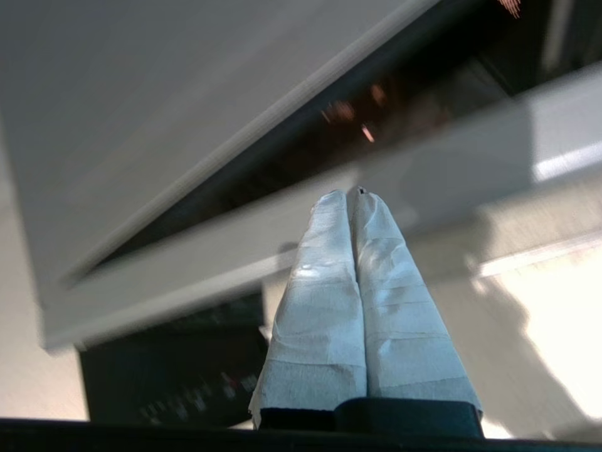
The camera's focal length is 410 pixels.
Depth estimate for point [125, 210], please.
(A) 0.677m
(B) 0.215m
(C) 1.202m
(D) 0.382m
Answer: (B)
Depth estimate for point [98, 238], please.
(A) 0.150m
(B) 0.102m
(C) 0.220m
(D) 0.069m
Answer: (C)
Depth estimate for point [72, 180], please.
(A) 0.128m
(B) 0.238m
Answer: (B)
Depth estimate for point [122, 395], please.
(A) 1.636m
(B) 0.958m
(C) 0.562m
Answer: (C)
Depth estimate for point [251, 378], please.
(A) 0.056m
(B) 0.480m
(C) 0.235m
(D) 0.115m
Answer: (B)
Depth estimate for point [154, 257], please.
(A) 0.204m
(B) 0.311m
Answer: (A)
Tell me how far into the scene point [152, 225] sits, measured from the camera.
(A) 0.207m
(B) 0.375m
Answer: (A)
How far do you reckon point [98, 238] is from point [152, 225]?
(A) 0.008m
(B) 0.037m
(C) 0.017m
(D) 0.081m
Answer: (B)
